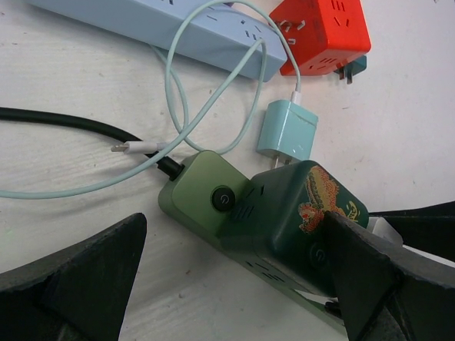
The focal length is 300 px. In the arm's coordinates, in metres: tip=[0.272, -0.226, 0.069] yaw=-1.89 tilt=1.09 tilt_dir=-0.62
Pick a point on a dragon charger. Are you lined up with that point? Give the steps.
Dragon charger: at (307, 213)
Spot straight below the gripper: (208, 218)
Error right in the image ≈ 0.028 m
Error up in the image ≈ 0.002 m
Image right, in the arm's axes = (cos(yaw), sin(yaw)) = (cos(-1.89), sin(-1.89)) = (-0.314, -0.949)
Image up, in the arm's axes = (-sin(yaw), cos(yaw)) = (0.949, -0.314)
Move = error right * image right + error up * image up = 0.028 * (-0.314, -0.949) + 0.002 * (0.949, -0.314) = (-0.007, -0.027) m
Goal = tip + move = (0.272, -0.226) + (-0.007, -0.027) = (0.265, -0.253) m
Distance to move = sqrt((-0.007)^2 + (-0.027)^2) = 0.028 m
Lined up (within 0.02 m)? 0.028 >= 0.02, so no
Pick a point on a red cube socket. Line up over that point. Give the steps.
Red cube socket: at (323, 27)
Spot straight below the gripper: (208, 218)
Error right in the image ≈ 0.084 m
Error up in the image ≈ 0.145 m
Image right, in the arm's axes = (cos(yaw), sin(yaw)) = (cos(-1.89), sin(-1.89)) = (-0.314, -0.949)
Image up, in the arm's axes = (-sin(yaw), cos(yaw)) = (0.949, -0.314)
Move = error right * image right + error up * image up = 0.084 * (-0.314, -0.949) + 0.145 * (0.949, -0.314) = (0.111, -0.125) m
Goal = tip + move = (0.272, -0.226) + (0.111, -0.125) = (0.383, -0.351) m
Distance to move = sqrt(0.111^2 + (-0.125)^2) = 0.167 m
Lined up to begin with (within 0.02 m)? 0.167 >= 0.02, so no
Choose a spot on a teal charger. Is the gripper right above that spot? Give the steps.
Teal charger: at (286, 130)
Spot straight below the gripper: (208, 218)
Error right in the image ≈ 0.068 m
Error up in the image ≈ 0.067 m
Image right, in the arm's axes = (cos(yaw), sin(yaw)) = (cos(-1.89), sin(-1.89)) = (-0.314, -0.949)
Image up, in the arm's axes = (-sin(yaw), cos(yaw)) = (0.949, -0.314)
Move = error right * image right + error up * image up = 0.068 * (-0.314, -0.949) + 0.067 * (0.949, -0.314) = (0.042, -0.086) m
Goal = tip + move = (0.272, -0.226) + (0.042, -0.086) = (0.314, -0.312) m
Distance to move = sqrt(0.042^2 + (-0.086)^2) = 0.096 m
Lined up (within 0.02 m)? 0.096 >= 0.02, so no
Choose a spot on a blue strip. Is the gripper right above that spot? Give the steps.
Blue strip: at (154, 13)
Spot straight below the gripper: (208, 218)
Error right in the image ≈ -0.038 m
Error up in the image ≈ 0.118 m
Image right, in the arm's axes = (cos(yaw), sin(yaw)) = (cos(-1.89), sin(-1.89)) = (-0.314, -0.949)
Image up, in the arm's axes = (-sin(yaw), cos(yaw)) = (0.949, -0.314)
Move = error right * image right + error up * image up = -0.038 * (-0.314, -0.949) + 0.118 * (0.949, -0.314) = (0.124, -0.001) m
Goal = tip + move = (0.272, -0.226) + (0.124, -0.001) = (0.396, -0.227) m
Distance to move = sqrt(0.124^2 + (-0.001)^2) = 0.124 m
Lined up (within 0.02 m)? 0.124 >= 0.02, so no
